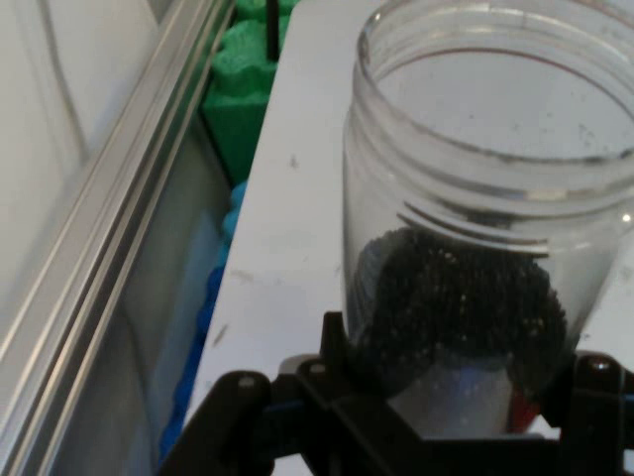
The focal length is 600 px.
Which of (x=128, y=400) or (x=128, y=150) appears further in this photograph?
(x=128, y=400)

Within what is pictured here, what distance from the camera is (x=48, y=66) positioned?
0.59m

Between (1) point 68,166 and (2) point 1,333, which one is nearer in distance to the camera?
(2) point 1,333

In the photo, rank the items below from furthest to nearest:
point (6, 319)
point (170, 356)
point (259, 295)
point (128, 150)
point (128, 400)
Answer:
point (170, 356), point (128, 400), point (128, 150), point (6, 319), point (259, 295)

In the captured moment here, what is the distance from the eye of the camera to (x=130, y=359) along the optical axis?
703 millimetres

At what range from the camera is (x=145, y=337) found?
738 mm

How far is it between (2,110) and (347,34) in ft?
1.17

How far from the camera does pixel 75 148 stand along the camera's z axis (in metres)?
0.62

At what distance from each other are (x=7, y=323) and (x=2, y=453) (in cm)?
11.7

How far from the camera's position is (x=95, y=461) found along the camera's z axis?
0.63 metres

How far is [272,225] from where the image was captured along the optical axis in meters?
0.49

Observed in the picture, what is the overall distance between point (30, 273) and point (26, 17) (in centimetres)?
23.8

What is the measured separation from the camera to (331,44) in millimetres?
659

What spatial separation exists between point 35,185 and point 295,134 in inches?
9.79

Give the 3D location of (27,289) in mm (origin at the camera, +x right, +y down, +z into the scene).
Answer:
(-244, 43, 509)

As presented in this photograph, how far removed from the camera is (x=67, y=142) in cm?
61.4

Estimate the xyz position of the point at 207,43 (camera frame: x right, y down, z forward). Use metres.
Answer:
(-0.143, -0.253, 0.784)

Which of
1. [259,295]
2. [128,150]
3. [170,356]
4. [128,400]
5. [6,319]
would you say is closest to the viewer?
[259,295]

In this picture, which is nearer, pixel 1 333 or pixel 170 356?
pixel 1 333

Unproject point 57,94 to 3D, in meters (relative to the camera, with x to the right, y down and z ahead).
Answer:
(-0.258, -0.142, 0.601)

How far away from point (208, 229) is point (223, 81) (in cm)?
25.9

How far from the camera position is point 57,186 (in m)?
0.60

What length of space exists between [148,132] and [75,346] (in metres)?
0.25
